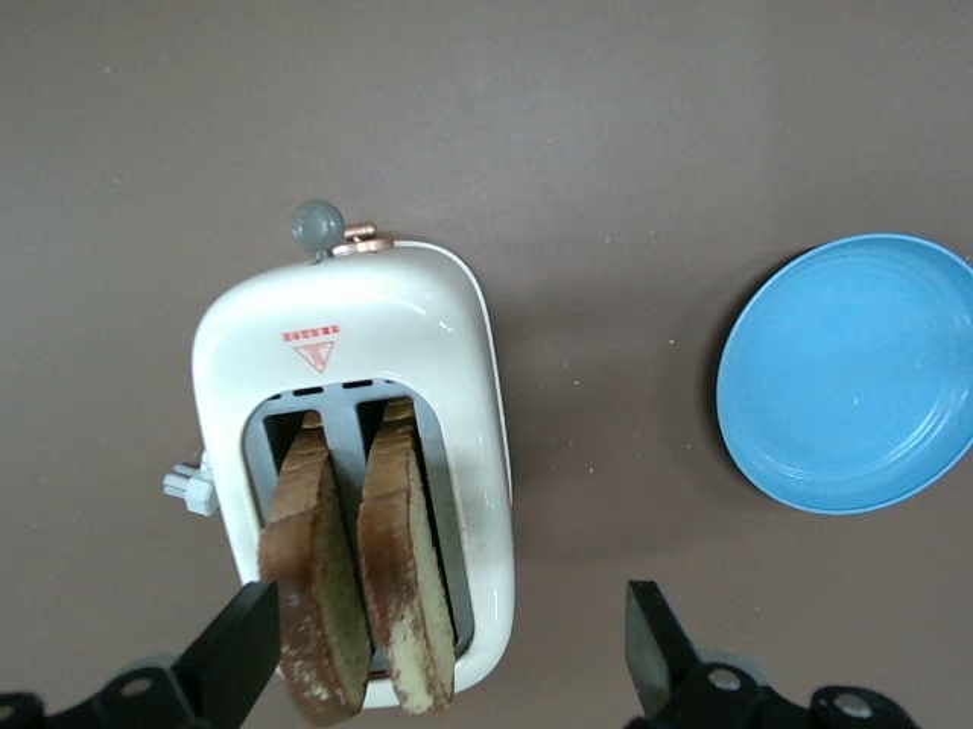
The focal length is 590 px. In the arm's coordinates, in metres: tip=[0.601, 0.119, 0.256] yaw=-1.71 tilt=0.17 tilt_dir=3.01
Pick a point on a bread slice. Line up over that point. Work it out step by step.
Bread slice: pixel (400, 565)
Going straight down, the gripper lands at: (467, 453)
Error right in the image ≈ -0.022 m
Error up in the image ≈ -0.016 m
Image right, in the arm's axes = (cos(yaw), sin(yaw)) = (cos(-1.71), sin(-1.71)) = (-0.139, -0.990)
Image up, in the arm's axes = (-sin(yaw), cos(yaw)) = (0.990, -0.139)
Move = error right · image right + error up · image up = -0.022 · (-0.139, -0.990) + (-0.016) · (0.990, -0.139) = (-0.013, 0.024) m
Goal = tip + move = (0.601, 0.119) + (-0.013, 0.024) = (0.588, 0.143) m
Length of the move = √((-0.013)² + 0.024²) = 0.027 m
Lined up already (within 0.02 m)? 0.027 ≥ 0.02, so no
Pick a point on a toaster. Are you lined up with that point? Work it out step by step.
Toaster: pixel (356, 327)
Going straight down, the gripper lands at: (467, 453)
Error right in the image ≈ -0.043 m
Error up in the image ≈ 0.058 m
Image right, in the arm's axes = (cos(yaw), sin(yaw)) = (cos(-1.71), sin(-1.71)) = (-0.139, -0.990)
Image up, in the arm's axes = (-sin(yaw), cos(yaw)) = (0.990, -0.139)
Move = error right · image right + error up · image up = -0.043 · (-0.139, -0.990) + 0.058 · (0.990, -0.139) = (0.063, 0.035) m
Goal = tip + move = (0.601, 0.119) + (0.063, 0.035) = (0.664, 0.154) m
Length of the move = √(0.063² + 0.035²) = 0.072 m
Lined up (within 0.02 m)? 0.072 ≥ 0.02, so no
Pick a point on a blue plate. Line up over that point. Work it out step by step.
Blue plate: pixel (846, 378)
Going straight down, the gripper lands at: (467, 453)
Error right in the image ≈ 0.265 m
Error up in the image ≈ -0.017 m, ignoring height (the point only appears above the landing spot because of the viewpoint)
Image right, in the arm's axes = (cos(yaw), sin(yaw)) = (cos(-1.71), sin(-1.71)) = (-0.139, -0.990)
Image up, in the arm's axes = (-sin(yaw), cos(yaw)) = (0.990, -0.139)
Move = error right · image right + error up · image up = 0.265 · (-0.139, -0.990) + (-0.017) · (0.990, -0.139) = (-0.054, -0.260) m
Goal = tip + move = (0.601, 0.119) + (-0.054, -0.260) = (0.547, -0.141) m
Length of the move = √((-0.054)² + (-0.260)²) = 0.266 m
Lined up already (within 0.02 m)? 0.266 ≥ 0.02, so no
